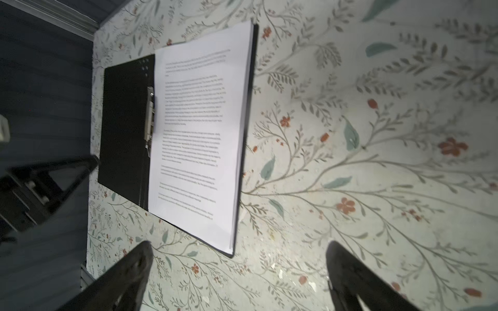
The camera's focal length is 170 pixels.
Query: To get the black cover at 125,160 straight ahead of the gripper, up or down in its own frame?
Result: Down.
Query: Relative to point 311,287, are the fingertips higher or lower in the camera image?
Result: Higher.
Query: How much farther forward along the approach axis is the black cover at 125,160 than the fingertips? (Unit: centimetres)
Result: 30.7 centimetres.
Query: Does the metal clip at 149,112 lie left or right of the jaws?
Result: Left.
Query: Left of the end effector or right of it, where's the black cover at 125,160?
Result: Left.
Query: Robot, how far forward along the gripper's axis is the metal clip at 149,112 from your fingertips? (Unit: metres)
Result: 0.270 metres.
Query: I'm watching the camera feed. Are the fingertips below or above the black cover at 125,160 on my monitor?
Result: Below.
